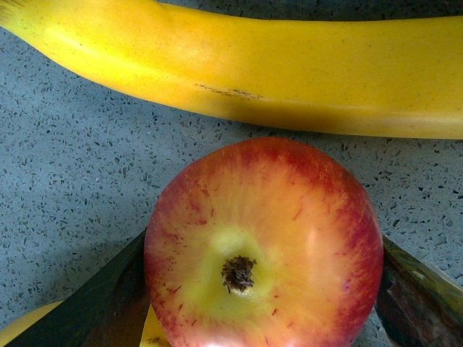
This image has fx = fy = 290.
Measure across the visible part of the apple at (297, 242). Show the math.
Physical size ≈ 6.2 cm
Endpoints: (145, 242), (382, 242)
Apparent size = 382 - 145 = 237 px
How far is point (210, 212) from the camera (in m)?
0.069
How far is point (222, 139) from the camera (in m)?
0.137
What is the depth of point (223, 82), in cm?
10.0
